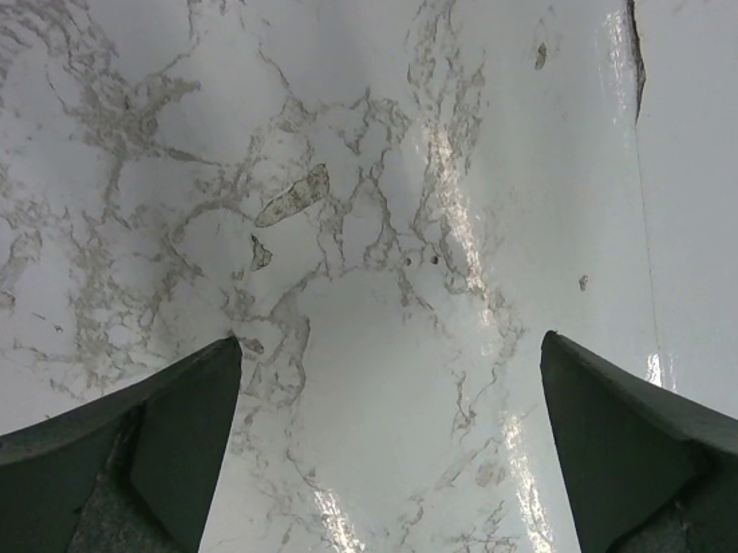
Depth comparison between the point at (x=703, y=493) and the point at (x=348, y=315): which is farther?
The point at (x=348, y=315)
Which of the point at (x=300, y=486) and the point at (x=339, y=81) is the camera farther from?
The point at (x=300, y=486)
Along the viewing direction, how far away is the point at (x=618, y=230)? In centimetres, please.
Around 18.0 centimeters
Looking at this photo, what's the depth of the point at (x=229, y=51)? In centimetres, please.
Around 14.4 centimeters
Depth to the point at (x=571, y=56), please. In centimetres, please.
Around 15.8 centimeters
